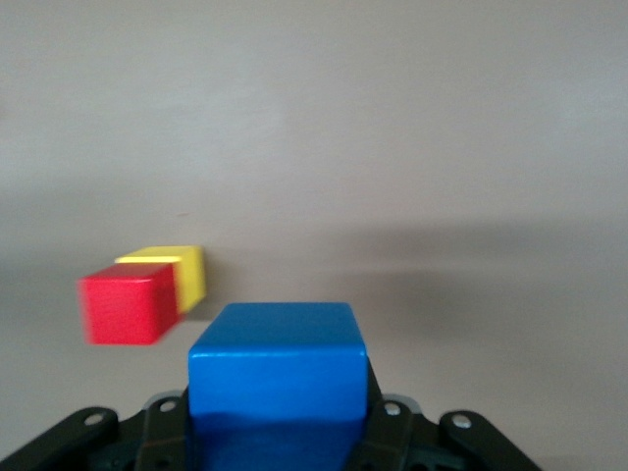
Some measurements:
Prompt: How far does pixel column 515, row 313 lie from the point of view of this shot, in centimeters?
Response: It's about 34.0 cm away.

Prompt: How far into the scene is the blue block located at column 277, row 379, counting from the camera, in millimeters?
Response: Approximately 109 mm.

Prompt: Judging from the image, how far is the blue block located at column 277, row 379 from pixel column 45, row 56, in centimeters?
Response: Best guess: 37.4 cm.

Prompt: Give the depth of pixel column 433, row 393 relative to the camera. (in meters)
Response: 0.358 m or so.

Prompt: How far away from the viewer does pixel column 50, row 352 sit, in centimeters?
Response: It's roughly 37.7 cm from the lens.

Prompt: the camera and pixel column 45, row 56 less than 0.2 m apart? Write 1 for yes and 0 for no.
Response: 0

